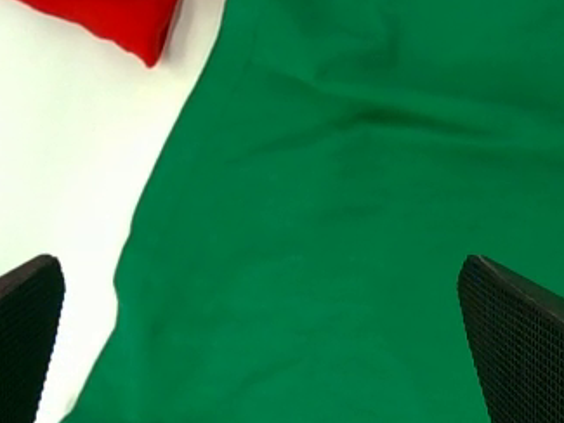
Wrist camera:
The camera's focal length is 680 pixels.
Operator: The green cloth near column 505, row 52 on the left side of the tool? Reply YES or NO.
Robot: NO
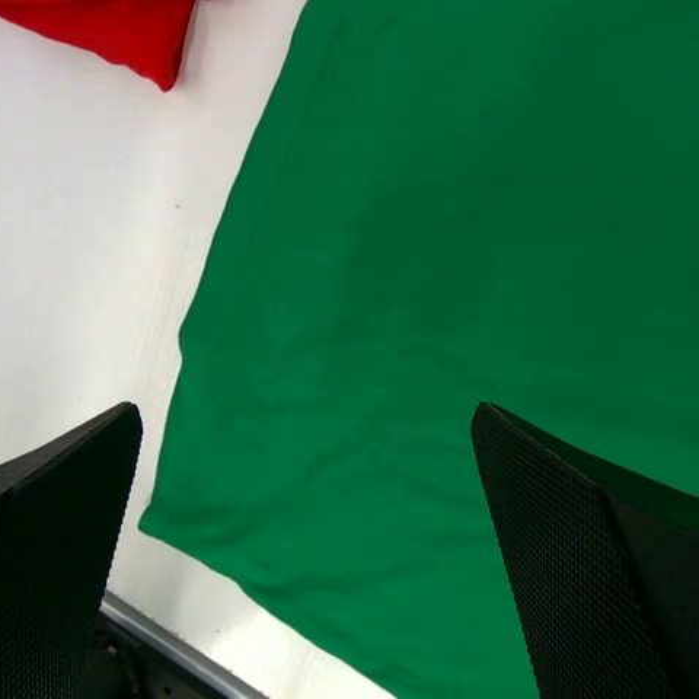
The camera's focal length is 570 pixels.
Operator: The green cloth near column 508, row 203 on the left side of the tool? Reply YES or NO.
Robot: NO
